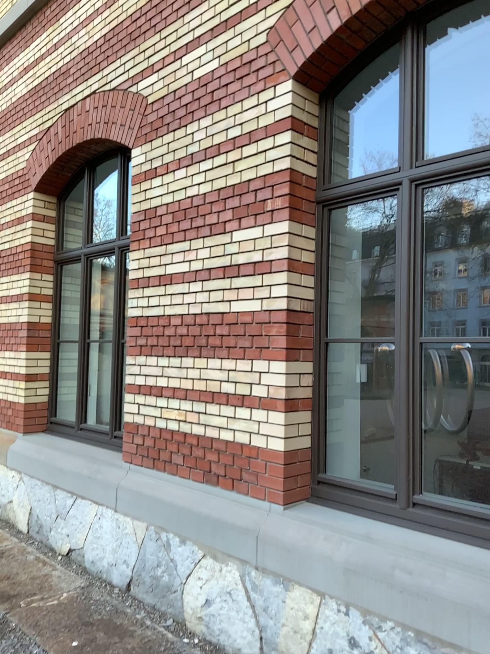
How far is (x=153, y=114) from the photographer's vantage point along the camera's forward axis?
395 centimetres

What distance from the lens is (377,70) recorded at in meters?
3.03

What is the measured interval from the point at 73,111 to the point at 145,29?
3.40 feet

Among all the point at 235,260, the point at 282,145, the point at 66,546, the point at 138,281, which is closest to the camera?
the point at 282,145

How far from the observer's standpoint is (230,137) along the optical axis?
3.35m

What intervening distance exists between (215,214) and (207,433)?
136 centimetres

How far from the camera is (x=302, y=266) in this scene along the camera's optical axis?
9.57 feet

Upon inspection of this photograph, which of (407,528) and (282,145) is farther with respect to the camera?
(282,145)

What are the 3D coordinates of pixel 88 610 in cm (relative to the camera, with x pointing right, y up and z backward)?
(-97, -177, -343)

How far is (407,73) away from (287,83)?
656mm

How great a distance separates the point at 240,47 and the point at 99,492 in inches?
125

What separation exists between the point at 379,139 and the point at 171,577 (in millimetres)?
3927

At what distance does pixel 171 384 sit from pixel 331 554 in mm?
1558

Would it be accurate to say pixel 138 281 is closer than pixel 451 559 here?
No

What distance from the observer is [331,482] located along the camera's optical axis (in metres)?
3.05

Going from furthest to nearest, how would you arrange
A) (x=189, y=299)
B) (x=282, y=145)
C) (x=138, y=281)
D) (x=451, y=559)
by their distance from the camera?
(x=138, y=281) → (x=189, y=299) → (x=282, y=145) → (x=451, y=559)

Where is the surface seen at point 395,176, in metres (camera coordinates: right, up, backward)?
(0.77, 0.77, -2.79)

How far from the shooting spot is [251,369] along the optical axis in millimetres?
3128

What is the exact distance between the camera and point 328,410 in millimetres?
3315

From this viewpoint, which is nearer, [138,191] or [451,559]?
[451,559]

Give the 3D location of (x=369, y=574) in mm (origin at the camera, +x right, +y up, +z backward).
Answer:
(549, -1093, -2421)

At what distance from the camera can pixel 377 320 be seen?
15.8 feet

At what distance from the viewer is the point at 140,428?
388 cm
